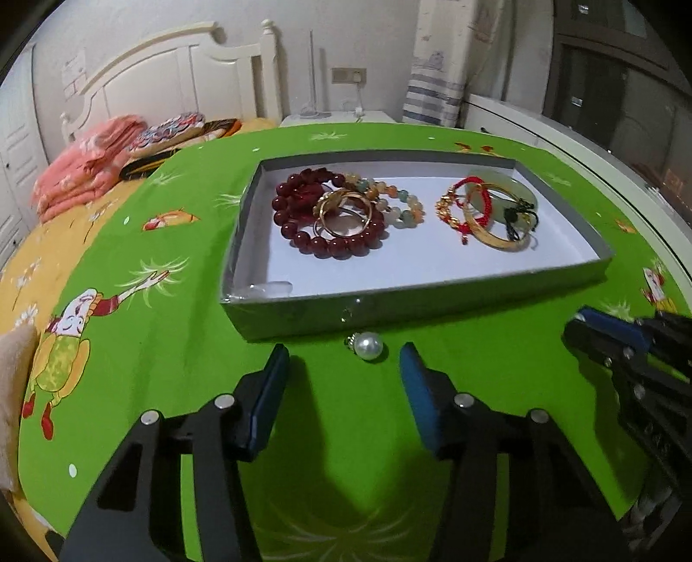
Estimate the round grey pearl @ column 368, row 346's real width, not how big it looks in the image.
The physical width of the round grey pearl @ column 368, row 346 comes out to 0.6 inches.
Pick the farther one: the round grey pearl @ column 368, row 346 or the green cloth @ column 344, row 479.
Of the round grey pearl @ column 368, row 346 and the green cloth @ column 344, row 479, the one sitting further away is the round grey pearl.
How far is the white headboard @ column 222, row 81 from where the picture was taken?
The camera is separated from the white headboard @ column 222, row 81 by 36.1 inches.
